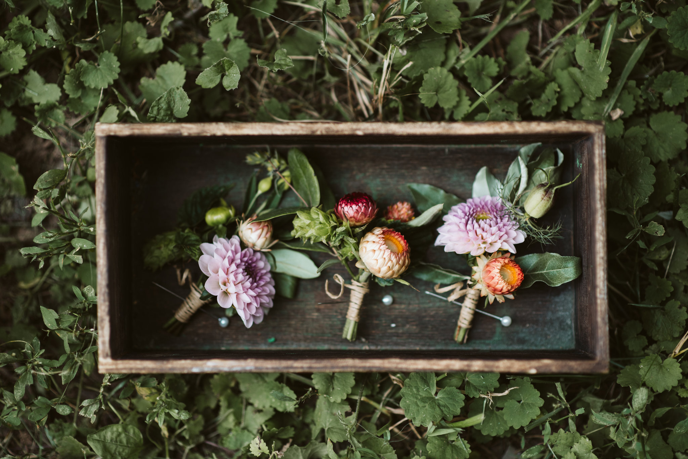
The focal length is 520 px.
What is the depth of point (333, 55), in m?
0.30
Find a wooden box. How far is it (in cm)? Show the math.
Location: (309, 324)
Endpoints: (99, 241), (605, 262)
Size in pixels = √((605 − 99)² + (262 − 241)²) = 506 px
True size ≈ 27.1 cm
Depth = focal length × true size ÷ size in pixels = 520 × 27.1 ÷ 506 = 27.8 cm
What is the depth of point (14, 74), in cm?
30.4
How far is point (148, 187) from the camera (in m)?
0.28
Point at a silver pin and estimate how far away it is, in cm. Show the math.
Location: (502, 319)
Endpoints: (425, 291), (510, 323)
Size in pixels = √((510 − 425)² + (323 − 291)²) = 91 px
True size ≈ 4.8 cm
Depth = focal length × true size ÷ size in pixels = 520 × 4.8 ÷ 91 = 27.4 cm
